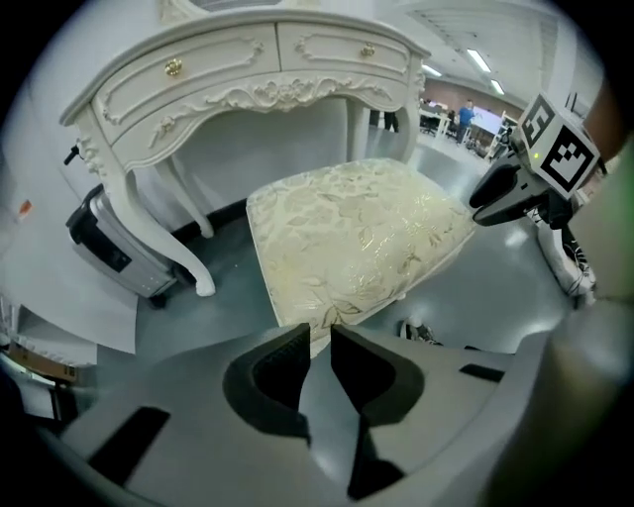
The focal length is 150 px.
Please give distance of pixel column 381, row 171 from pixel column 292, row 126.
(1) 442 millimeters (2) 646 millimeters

(2) 646 millimeters

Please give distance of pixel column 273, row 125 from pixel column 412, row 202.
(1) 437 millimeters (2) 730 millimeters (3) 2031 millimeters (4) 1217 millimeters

(2) 730 millimeters

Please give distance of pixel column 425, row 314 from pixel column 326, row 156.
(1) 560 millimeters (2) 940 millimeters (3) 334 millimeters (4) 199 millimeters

(2) 940 millimeters

